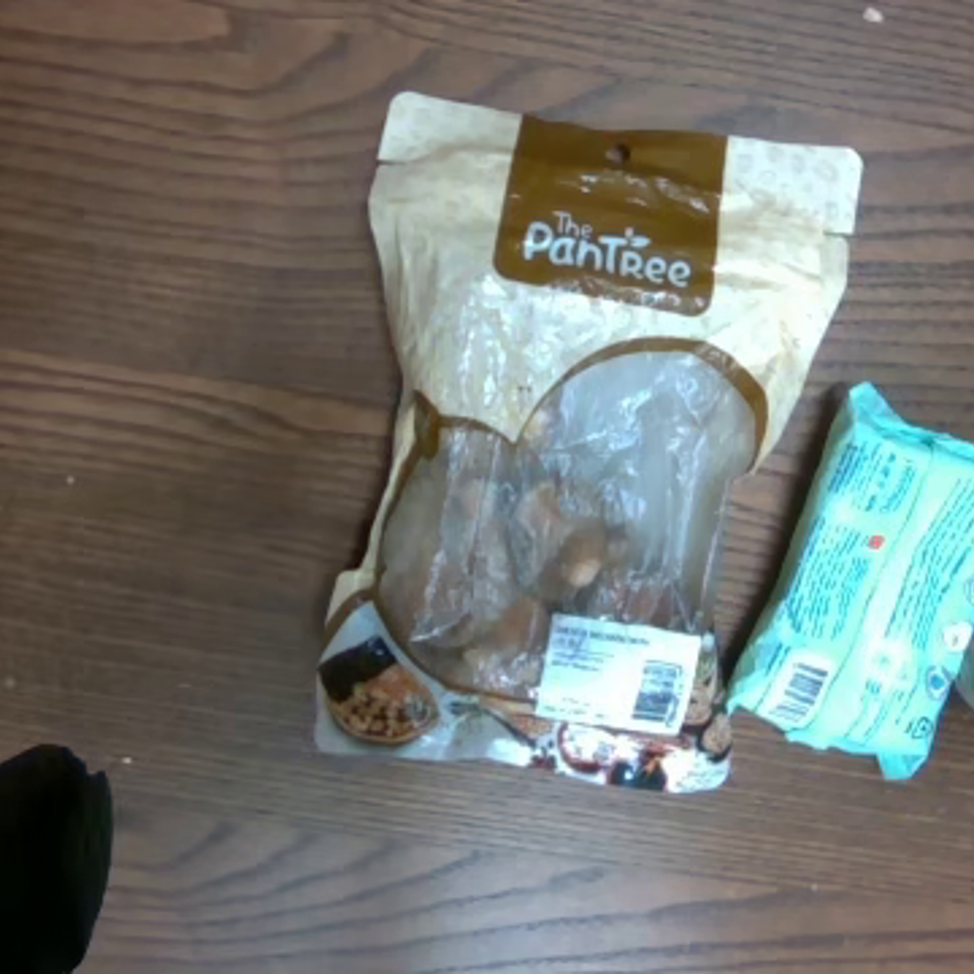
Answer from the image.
Which side of the fingers is the snack pouch at pixel (615, 261) on, and how far over?
A) right: 3.0 cm
B) left: 3.0 cm
A)
How much should the hand move up or down, in its own frame, to line up with the snack pouch at pixel (615, 261)? Measure in centimeters.
Up: 1.5 cm.
Is the gripper going to be short of the snack pouch at pixel (615, 261) even after moving 30 cm in the direction it points?
A) Yes
B) No
B)
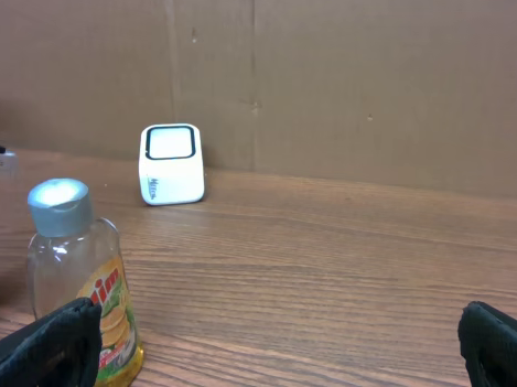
Which side of the fingers is the bottle at pixel (75, 261) on, and how far over?
A) left: 12.9 cm
B) right: 12.9 cm
A)
Is the gripper going to be short of the bottle at pixel (75, 261) even after moving 6 cm in the direction it points?
A) Yes
B) No
A)
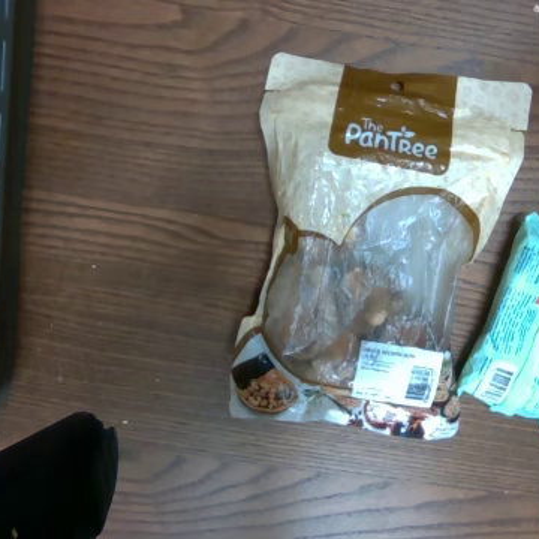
Which side of the fingers is the snack pouch at pixel (396, 147) on, and how far over?
A) left: 3.0 cm
B) right: 3.0 cm
B)
Is the gripper going to be short of the snack pouch at pixel (396, 147) even after moving 40 cm in the direction it points?
A) No
B) Yes
A)
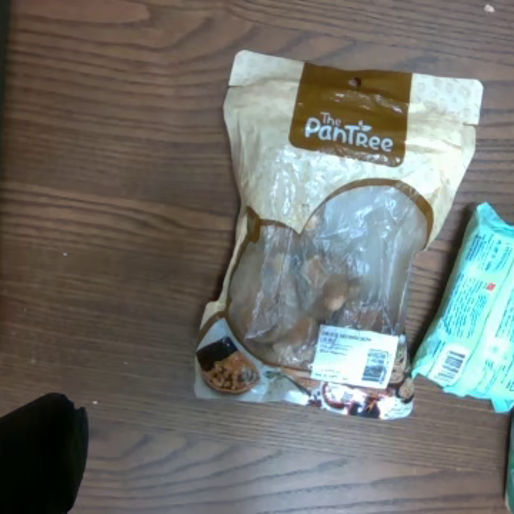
Which side of the fingers is the snack pouch at pixel (353, 140) on, and how far over?
A) right: 3.0 cm
B) left: 3.0 cm
A)
Is the gripper going to be short of the snack pouch at pixel (353, 140) even after moving 8 cm in the direction it points?
A) No
B) Yes
B)
